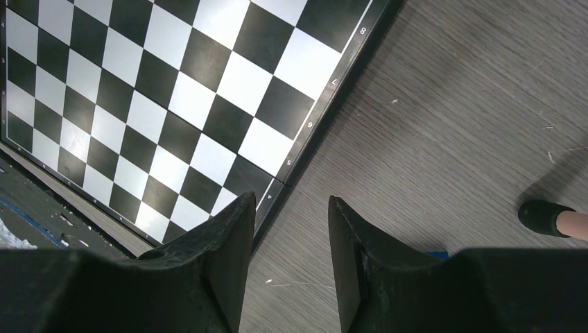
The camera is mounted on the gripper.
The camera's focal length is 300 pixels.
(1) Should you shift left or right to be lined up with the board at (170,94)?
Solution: Going by the photo, left.
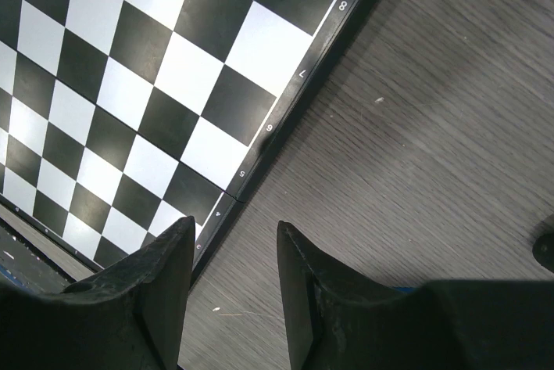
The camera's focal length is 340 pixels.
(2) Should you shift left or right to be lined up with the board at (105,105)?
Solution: Going by the photo, left.
